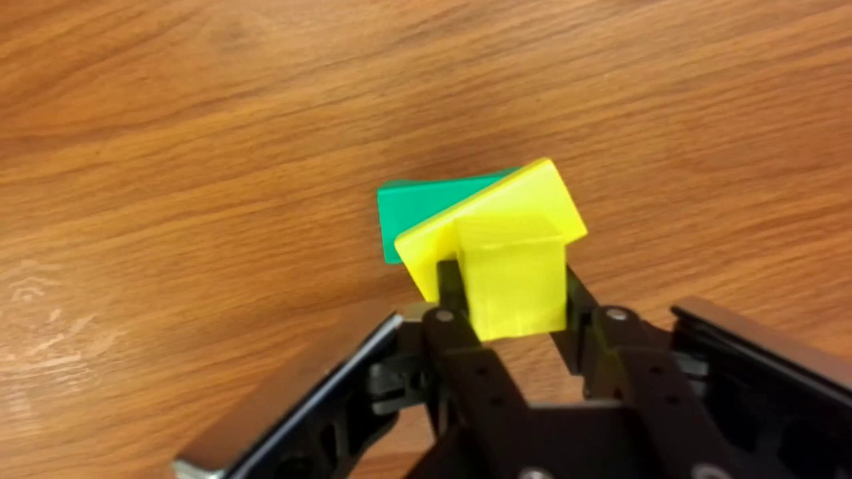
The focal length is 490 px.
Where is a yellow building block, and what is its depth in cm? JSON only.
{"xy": [514, 283], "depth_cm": 14.3}
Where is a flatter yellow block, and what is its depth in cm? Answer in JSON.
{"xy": [526, 195], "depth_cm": 16.2}
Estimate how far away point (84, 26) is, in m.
0.200
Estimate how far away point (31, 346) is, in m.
0.235
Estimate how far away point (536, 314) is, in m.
0.146
